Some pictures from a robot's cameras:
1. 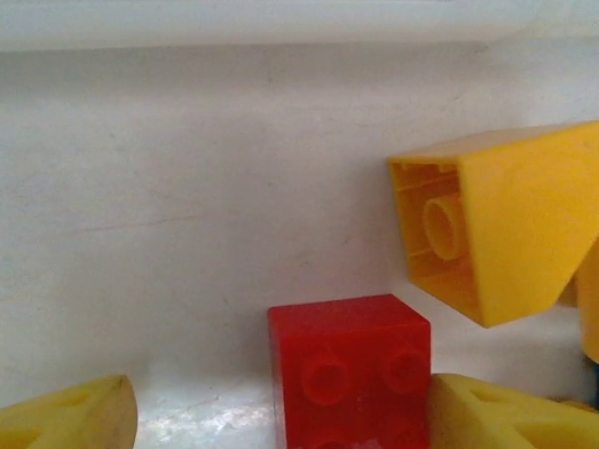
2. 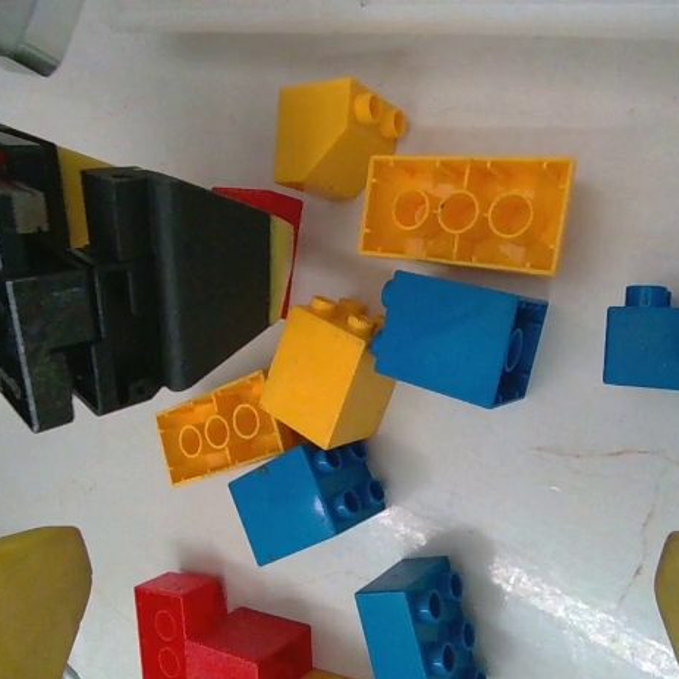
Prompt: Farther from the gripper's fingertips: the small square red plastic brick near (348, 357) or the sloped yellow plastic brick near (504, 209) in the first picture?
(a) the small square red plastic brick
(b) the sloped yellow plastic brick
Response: b

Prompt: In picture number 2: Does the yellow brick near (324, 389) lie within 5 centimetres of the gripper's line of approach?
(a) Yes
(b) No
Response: a

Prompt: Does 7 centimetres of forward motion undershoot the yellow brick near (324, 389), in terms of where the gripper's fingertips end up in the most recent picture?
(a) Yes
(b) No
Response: a

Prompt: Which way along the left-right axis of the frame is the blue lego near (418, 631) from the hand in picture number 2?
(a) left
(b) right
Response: b

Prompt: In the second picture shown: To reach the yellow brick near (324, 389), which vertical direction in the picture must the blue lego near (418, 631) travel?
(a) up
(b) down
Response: a

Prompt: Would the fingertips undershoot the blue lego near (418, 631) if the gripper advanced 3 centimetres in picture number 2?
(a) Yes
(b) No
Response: a

